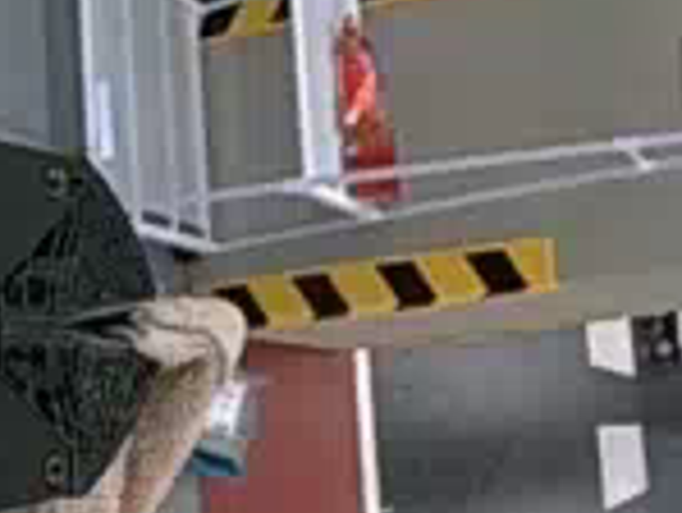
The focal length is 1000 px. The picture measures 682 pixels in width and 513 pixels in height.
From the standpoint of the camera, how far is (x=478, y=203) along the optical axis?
192.5cm

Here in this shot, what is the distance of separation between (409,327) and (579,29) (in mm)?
794

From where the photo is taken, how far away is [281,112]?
2.151 meters

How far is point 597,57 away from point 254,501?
49.22 inches

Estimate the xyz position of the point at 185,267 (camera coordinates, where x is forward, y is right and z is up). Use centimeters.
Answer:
(217.5, -32.0, -2.8)

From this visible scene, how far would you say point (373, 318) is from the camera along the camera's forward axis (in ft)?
6.912

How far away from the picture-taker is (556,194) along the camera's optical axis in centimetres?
186.3

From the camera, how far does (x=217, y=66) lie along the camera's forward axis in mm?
2233

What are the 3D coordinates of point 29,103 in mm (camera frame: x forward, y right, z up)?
(1862, -537, 266)

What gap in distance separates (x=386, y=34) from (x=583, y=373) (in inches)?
169.03

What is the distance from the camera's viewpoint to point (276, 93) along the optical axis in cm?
216.0

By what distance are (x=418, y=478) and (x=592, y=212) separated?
1671mm

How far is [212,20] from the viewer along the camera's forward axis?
226.0cm

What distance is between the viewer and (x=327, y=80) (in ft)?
5.946

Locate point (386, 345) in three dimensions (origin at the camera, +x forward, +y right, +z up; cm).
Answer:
(269.2, 13.1, -24.3)

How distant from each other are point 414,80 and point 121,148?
1.915ft

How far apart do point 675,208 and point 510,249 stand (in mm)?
321

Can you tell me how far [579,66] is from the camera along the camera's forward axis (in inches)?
74.55
